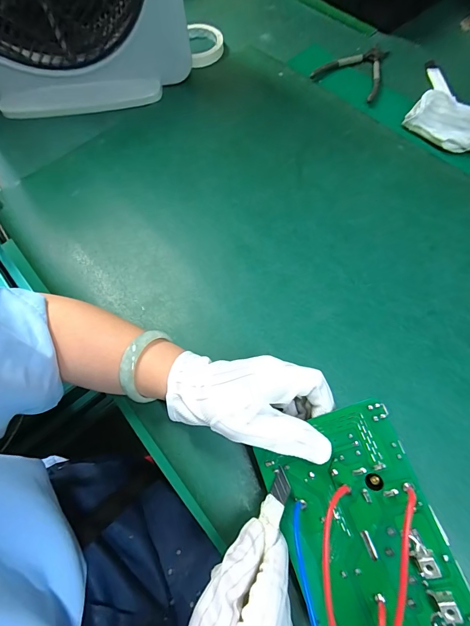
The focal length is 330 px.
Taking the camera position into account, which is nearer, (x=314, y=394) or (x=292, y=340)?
(x=314, y=394)

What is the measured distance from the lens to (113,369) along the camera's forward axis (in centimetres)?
30.3

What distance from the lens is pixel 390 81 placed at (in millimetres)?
519

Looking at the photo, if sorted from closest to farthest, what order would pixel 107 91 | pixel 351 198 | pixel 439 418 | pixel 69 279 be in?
pixel 439 418 → pixel 69 279 → pixel 351 198 → pixel 107 91

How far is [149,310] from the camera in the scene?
1.262 ft

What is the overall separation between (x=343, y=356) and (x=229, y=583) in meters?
0.225

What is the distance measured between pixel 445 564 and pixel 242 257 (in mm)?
331

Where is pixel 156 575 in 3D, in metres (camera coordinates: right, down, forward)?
(-0.086, 0.288, 0.359)

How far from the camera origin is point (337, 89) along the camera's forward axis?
0.516m

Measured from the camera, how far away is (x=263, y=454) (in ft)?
0.899

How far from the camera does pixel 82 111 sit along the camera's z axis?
518mm

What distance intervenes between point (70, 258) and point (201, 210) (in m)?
0.179

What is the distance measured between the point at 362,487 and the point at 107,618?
281 mm

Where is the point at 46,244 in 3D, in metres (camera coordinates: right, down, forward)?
(-0.247, -0.090, 0.428)

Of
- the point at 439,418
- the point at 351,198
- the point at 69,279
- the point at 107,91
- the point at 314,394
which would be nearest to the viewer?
the point at 314,394

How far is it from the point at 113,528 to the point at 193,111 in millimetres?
581

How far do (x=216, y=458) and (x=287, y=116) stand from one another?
1.593 feet

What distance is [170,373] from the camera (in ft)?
0.939

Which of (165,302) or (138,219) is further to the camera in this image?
(138,219)

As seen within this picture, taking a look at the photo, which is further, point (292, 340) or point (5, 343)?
point (292, 340)

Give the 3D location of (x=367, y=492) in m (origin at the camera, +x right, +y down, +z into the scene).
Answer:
(0.095, 0.130, 0.236)

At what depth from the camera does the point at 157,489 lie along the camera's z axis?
1.415 ft

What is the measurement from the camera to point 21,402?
0.256 m
